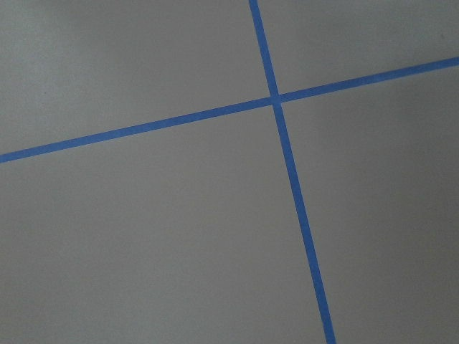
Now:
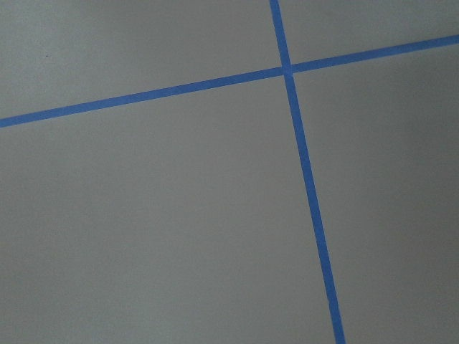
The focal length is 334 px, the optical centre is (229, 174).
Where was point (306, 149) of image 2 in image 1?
[297, 176]
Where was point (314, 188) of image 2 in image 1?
[306, 213]
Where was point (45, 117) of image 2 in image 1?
[44, 151]
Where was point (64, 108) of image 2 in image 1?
[62, 142]
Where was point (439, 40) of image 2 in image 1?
[422, 66]
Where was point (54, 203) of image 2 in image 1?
[54, 235]
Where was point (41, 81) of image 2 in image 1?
[40, 117]
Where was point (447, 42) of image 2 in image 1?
[431, 68]
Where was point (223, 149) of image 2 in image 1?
[216, 178]
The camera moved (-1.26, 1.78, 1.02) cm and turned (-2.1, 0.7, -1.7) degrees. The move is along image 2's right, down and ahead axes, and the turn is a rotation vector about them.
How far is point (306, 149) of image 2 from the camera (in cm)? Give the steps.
Match in image 1: (297, 176)
Lens distortion: small
Without the rotation = (297, 176) rotated by (2.1, -0.7, 1.7) degrees = (293, 166)
Disparity in y = 166 - 149 = 17 px
Pixels from centre = 166 - 174 = -8 px
Depth = (focal length · move down - pixels from centre · move ahead) / disparity = (334 · 1.78 - (-8) · 1.02) / 17 = (594.52 - (-8.16)) / 17 = 602.68 / 17 = 35.5 cm
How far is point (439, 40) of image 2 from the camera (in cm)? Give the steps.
Match in image 1: (422, 66)
Lens distortion: small
Without the rotation = (422, 66) rotated by (2.1, -0.7, 1.7) degrees = (422, 59)
Disparity in y = 59 - 40 = 19 px
Pixels from centre = 59 - 174 = -115 px
Depth = (focal length · move down - pixels from centre · move ahead) / disparity = (334 · 1.78 - (-115) · 1.02) / 19 = (594.52 - (-117.3)) / 19 = 711.82 / 19 = 37.5 cm
